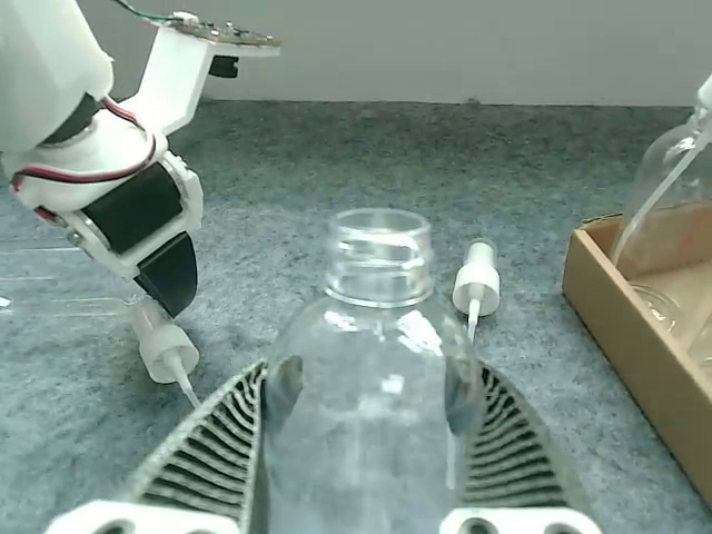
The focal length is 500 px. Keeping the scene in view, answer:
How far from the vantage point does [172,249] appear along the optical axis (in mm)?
200

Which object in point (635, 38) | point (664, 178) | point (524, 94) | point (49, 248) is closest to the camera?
point (664, 178)

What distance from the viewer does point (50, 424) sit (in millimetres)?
229

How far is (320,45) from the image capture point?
0.42m

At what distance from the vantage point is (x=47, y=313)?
282 millimetres

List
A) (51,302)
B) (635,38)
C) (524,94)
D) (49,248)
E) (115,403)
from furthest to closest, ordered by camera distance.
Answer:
(524,94)
(635,38)
(49,248)
(51,302)
(115,403)

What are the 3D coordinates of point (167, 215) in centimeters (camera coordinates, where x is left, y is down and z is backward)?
(7.7, -2.0, -19.3)

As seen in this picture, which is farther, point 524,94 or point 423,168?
point 524,94

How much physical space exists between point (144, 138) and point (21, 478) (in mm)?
153

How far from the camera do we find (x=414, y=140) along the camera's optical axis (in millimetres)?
390

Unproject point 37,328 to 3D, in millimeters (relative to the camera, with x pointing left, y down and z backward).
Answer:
(181, 33, -274)

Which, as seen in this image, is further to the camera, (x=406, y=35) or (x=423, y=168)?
(x=406, y=35)

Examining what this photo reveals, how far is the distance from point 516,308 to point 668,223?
3.13 inches

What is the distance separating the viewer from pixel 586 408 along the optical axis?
216 mm

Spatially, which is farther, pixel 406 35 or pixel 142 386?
pixel 406 35

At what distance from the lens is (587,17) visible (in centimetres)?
37.0

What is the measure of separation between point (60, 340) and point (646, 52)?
1.436 ft

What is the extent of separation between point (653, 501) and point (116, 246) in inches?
8.64

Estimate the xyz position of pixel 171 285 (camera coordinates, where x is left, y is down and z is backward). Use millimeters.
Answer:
(81, 7, -207)

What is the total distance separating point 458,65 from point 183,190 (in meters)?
0.29

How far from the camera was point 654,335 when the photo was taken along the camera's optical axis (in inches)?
7.56

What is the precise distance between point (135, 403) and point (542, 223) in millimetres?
245

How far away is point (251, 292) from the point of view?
28.2 centimetres
